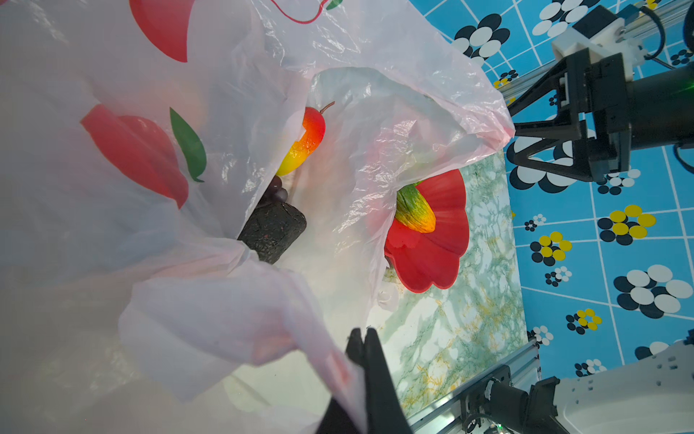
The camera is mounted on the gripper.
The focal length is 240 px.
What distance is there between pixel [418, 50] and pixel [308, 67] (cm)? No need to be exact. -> About 10 centimetres, straight-line.
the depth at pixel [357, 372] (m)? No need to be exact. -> Maybe 0.07 metres.
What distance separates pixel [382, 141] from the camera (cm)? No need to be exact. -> Estimated at 27 centimetres.
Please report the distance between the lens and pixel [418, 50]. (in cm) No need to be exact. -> Around 22 centimetres.
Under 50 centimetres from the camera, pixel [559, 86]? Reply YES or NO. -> YES.
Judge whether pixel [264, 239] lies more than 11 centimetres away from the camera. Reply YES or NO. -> YES.
